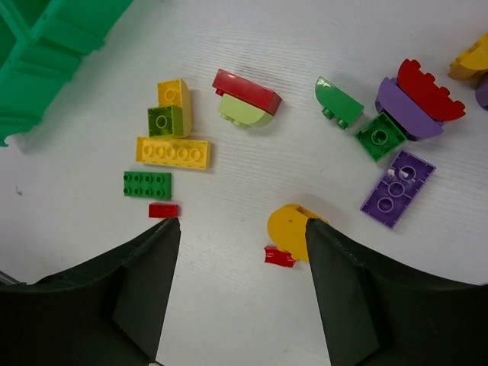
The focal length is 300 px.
**Question:** Putting the green brick at 142,184 into the spot the yellow rounded lego at 287,223 currently occupies means moving it which way in the image, right or left?
A) right
B) left
**Answer:** A

**Question:** Coming at the yellow rounded lego at 287,223 from the same side as the green brick at 142,184: is that the right or left in the camera image?
A) left
B) right
**Answer:** A

